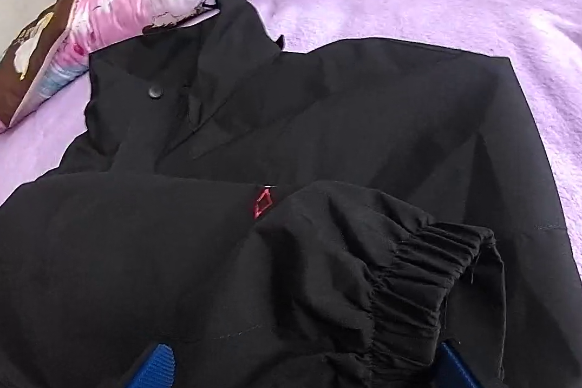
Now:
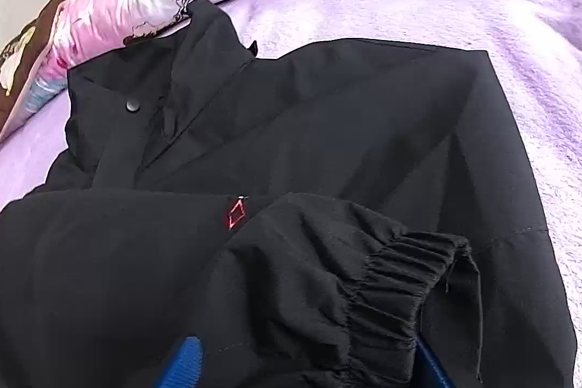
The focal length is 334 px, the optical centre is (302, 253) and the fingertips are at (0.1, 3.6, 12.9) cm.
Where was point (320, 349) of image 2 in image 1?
[343, 333]
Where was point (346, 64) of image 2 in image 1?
[373, 62]
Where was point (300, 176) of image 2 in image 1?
[327, 167]
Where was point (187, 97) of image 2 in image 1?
[213, 85]
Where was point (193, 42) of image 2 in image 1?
[220, 31]
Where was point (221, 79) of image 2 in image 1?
[248, 70]
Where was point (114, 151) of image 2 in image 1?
[135, 135]
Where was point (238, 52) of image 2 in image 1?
[265, 45]
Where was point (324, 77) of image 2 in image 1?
[352, 72]
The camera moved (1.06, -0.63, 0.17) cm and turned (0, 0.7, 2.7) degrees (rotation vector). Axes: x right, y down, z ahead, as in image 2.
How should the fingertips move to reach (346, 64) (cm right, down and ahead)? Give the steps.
Same point in image 1: (373, 62)
Lens distortion: too large to triangulate
Depth ~ 18.7 cm
Right of the camera ~ 2.8 cm
Down from the camera ~ -12.1 cm
Offset = (right, down, depth) - fingertips = (2.8, -12.1, 18.7) - (0.1, 3.6, 12.9) = (2.7, -15.7, 5.8) cm
Between the fingers? no
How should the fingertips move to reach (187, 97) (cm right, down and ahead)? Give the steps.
Same point in image 1: (213, 85)
Lens distortion: too large to triangulate
Depth ~ 22.4 cm
Right of the camera ~ -8.8 cm
Down from the camera ~ -12.0 cm
Offset = (right, down, depth) - fingertips = (-8.8, -12.0, 22.4) - (0.1, 3.6, 12.9) = (-8.9, -15.6, 9.5) cm
Between the fingers? no
